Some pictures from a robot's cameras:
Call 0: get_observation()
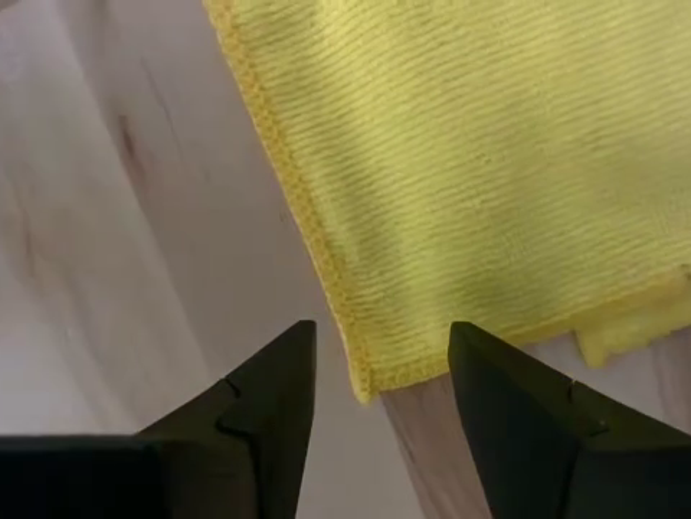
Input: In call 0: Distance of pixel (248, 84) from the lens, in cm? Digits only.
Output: 11.6
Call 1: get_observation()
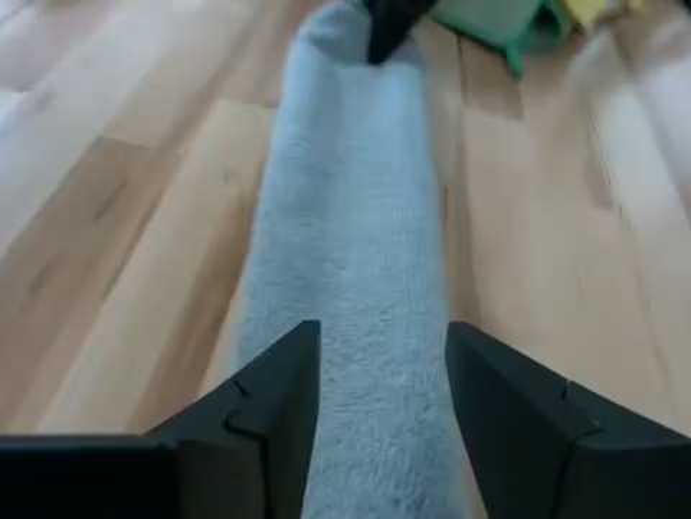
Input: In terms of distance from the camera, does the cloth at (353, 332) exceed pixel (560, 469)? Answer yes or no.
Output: yes
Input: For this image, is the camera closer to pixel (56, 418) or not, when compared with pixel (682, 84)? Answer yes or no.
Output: yes
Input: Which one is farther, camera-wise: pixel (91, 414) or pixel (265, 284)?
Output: pixel (265, 284)
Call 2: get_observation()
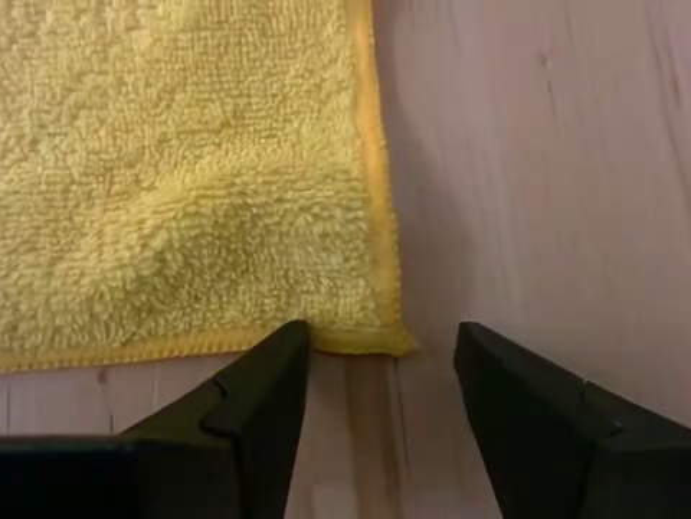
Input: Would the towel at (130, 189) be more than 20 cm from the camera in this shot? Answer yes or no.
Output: no
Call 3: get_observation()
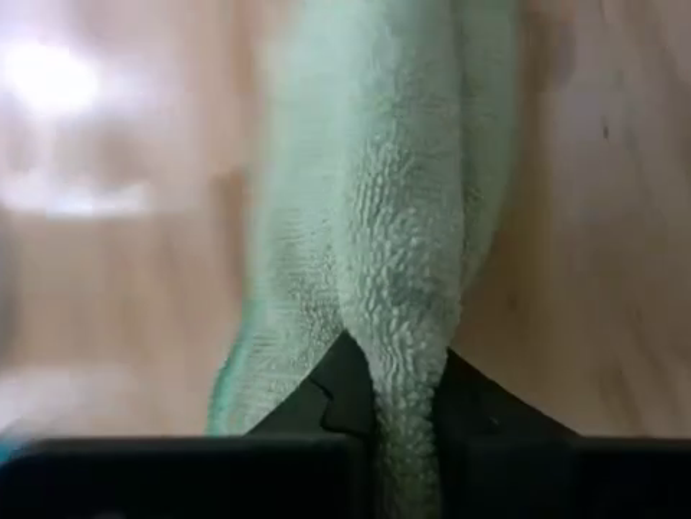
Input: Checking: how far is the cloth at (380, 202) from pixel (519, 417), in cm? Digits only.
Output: 5.6
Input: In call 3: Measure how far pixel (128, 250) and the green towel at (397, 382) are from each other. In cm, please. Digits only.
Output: 21.4
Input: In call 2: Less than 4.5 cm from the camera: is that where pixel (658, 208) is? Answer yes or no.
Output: no
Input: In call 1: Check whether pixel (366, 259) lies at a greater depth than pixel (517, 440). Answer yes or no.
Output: yes
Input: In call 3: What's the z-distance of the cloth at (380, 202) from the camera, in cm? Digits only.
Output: 10.4
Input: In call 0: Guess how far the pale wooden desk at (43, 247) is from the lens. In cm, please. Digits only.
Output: 13.1
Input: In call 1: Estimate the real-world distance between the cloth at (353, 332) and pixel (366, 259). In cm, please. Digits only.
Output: 3.5
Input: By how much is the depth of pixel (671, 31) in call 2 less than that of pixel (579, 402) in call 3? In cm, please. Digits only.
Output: 4.4
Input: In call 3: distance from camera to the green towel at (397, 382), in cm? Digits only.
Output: 7.7
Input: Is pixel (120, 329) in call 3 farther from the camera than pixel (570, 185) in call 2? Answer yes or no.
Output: yes
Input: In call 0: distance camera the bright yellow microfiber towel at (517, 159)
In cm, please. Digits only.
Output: 11.3
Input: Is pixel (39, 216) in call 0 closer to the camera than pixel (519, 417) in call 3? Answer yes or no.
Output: no
